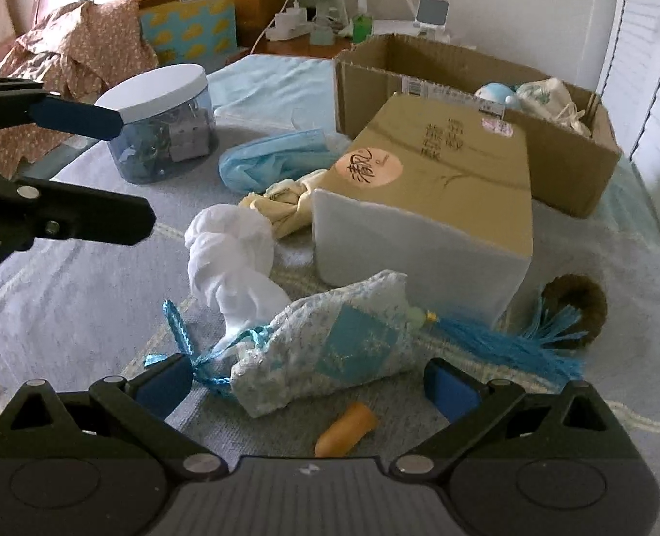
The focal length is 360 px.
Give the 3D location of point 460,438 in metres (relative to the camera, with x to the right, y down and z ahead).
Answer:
(0.027, 0.035, 0.065)

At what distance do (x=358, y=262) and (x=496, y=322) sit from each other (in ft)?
0.24

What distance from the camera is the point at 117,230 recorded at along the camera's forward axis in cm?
10.3

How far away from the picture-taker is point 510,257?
0.423ft

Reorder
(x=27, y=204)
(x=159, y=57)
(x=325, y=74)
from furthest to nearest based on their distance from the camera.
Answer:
(x=159, y=57) > (x=325, y=74) > (x=27, y=204)

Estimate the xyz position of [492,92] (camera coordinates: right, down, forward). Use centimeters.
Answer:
(14.6, -15.5, 26.9)

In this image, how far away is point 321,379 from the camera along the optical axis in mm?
137

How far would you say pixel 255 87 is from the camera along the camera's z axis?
0.39m

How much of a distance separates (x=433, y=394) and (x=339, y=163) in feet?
0.35

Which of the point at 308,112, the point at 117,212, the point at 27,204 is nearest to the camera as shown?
the point at 27,204

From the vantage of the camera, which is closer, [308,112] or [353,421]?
[353,421]

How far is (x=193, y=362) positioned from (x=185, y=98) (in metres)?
0.20

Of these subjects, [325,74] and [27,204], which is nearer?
[27,204]

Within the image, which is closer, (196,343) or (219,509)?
(219,509)

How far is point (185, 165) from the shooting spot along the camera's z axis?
278 mm

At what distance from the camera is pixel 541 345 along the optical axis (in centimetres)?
15.3

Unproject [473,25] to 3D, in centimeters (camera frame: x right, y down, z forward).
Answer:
(38.2, -62.6, 72.5)

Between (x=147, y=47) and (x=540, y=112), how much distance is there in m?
0.84

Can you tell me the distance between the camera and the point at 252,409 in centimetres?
13.3

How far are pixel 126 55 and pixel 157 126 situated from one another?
2.145 ft

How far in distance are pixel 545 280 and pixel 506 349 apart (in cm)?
6.4

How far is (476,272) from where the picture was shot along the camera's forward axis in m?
0.14

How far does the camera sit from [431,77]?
0.33 metres
